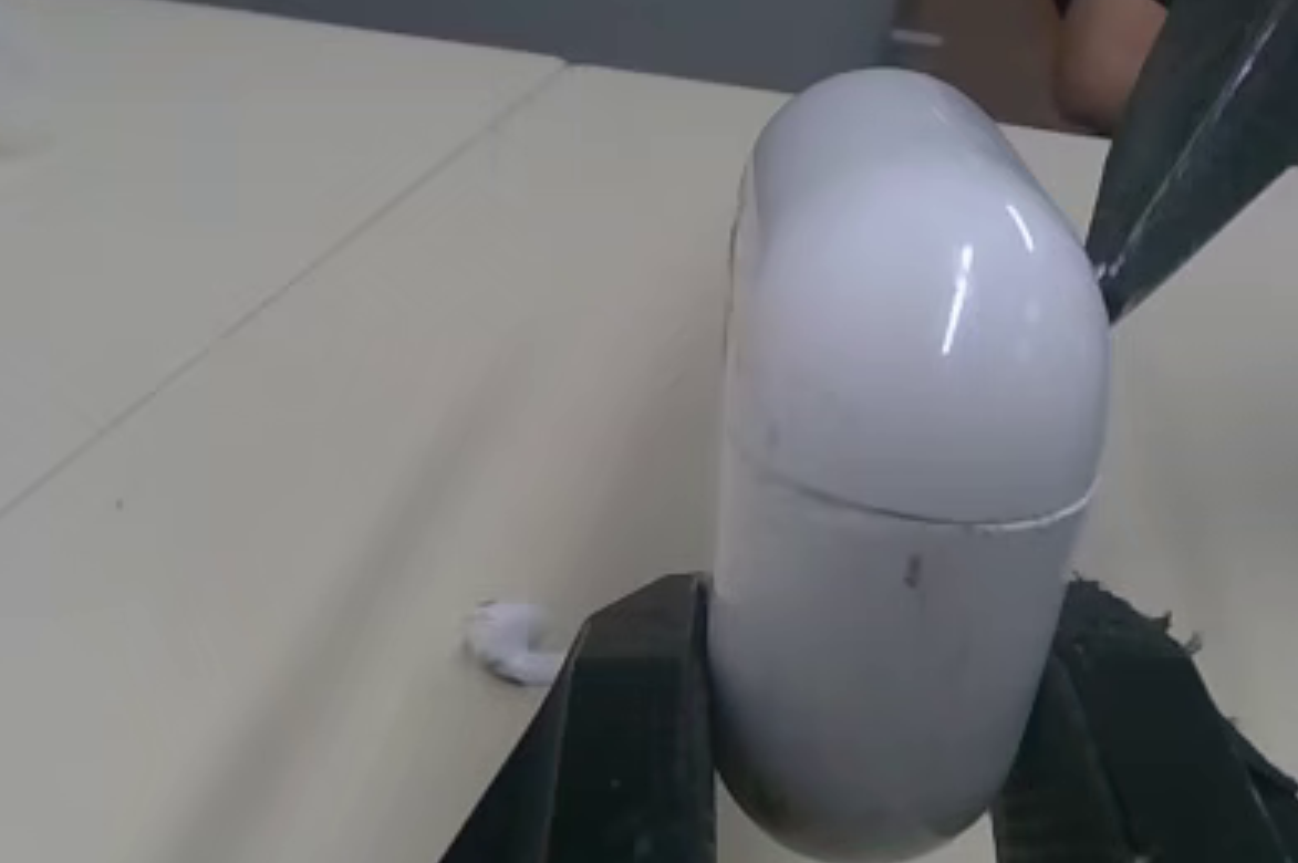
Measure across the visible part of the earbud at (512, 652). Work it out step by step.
True span ≈ 1.8 cm
Opposite edges: (512, 602), (512, 685)
Span in pixels = 685 - 602 = 83 px
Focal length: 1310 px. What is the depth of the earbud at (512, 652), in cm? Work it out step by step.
Distance from the camera = focal length · true span / span in pixels = 1310 · 1.8 / 83 = 28.4 cm
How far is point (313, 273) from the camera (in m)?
0.415
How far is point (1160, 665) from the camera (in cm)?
7.4
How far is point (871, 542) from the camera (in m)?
0.067
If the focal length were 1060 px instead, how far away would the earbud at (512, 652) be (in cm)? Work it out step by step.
Distance from the camera = focal length · true span / span in pixels = 1060 · 1.8 / 83 = 23.0 cm
